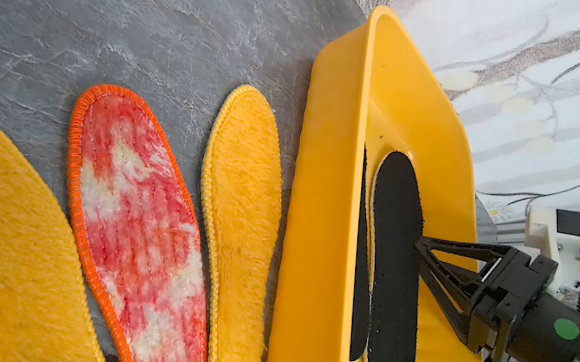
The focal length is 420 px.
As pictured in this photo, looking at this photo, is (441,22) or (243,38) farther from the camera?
(441,22)

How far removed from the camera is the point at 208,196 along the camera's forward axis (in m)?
0.253

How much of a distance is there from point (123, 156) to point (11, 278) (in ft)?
0.253

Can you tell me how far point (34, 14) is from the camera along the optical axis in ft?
0.606

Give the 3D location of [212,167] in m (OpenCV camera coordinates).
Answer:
(-0.050, -0.008, 0.260)

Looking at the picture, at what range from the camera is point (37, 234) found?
16.7 centimetres

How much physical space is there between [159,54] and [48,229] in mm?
122

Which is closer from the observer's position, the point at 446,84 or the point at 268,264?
the point at 268,264

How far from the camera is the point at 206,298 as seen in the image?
0.806 feet

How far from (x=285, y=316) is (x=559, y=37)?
49.7cm

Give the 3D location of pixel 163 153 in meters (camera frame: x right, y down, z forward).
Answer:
(-0.073, -0.015, 0.232)

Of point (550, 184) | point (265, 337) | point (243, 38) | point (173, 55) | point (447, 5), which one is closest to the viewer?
point (173, 55)

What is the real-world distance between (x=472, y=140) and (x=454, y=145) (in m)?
0.257

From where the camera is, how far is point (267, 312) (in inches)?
11.50

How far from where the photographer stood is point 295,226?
0.305 metres

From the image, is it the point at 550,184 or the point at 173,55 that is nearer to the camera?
the point at 173,55

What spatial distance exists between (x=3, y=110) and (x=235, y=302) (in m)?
0.163

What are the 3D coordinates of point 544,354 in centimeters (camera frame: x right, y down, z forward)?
(17.6, 11.6, 33.8)

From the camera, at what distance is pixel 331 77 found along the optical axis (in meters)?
0.346

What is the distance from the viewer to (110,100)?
0.206 meters

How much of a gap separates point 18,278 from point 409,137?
436 millimetres

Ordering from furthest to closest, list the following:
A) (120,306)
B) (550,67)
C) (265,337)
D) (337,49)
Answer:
1. (550,67)
2. (337,49)
3. (265,337)
4. (120,306)

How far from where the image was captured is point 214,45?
0.289m
